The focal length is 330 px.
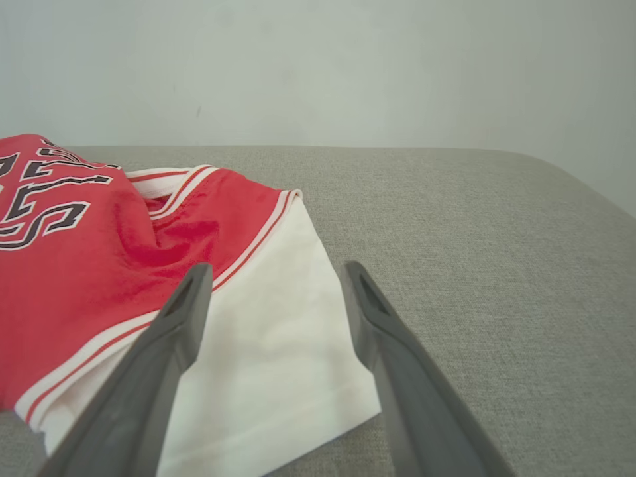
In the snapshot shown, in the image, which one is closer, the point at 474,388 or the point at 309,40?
the point at 474,388

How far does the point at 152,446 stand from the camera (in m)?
0.06

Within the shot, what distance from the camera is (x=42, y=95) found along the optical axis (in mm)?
494

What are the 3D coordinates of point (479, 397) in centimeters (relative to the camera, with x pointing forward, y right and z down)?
(14.6, 7.3, 7.1)

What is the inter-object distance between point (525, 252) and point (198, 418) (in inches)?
9.12

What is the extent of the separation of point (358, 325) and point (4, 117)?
719 mm

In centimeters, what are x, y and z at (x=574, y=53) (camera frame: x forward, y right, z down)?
(52.7, 38.7, -28.0)

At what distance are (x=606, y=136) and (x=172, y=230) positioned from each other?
72.9 cm

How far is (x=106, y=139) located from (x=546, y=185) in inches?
24.93

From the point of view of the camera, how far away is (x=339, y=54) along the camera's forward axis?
0.51 metres

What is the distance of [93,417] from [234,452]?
8.0 cm

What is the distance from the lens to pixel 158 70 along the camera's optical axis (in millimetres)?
496

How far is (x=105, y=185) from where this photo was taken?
195mm

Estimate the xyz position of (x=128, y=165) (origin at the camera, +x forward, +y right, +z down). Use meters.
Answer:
(0.310, -0.187, -0.073)

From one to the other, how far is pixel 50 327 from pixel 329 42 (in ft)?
1.68

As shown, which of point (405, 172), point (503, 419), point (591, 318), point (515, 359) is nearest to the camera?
point (503, 419)

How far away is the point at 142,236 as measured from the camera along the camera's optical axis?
0.594 ft

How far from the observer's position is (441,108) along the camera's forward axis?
557 mm

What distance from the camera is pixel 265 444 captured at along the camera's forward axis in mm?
121

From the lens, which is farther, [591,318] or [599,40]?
[599,40]

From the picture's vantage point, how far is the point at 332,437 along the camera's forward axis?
0.414 feet

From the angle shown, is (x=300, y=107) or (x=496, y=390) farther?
(x=300, y=107)

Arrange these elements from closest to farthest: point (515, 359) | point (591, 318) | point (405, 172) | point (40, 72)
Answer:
1. point (515, 359)
2. point (591, 318)
3. point (405, 172)
4. point (40, 72)
